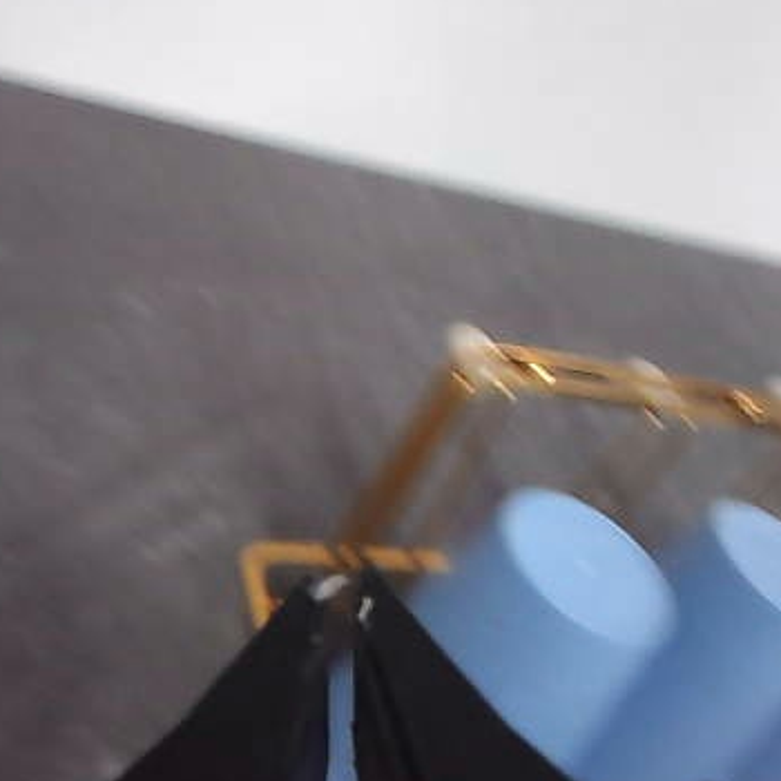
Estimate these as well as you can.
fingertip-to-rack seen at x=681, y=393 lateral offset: right: 12 cm
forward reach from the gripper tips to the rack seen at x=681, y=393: 22 cm
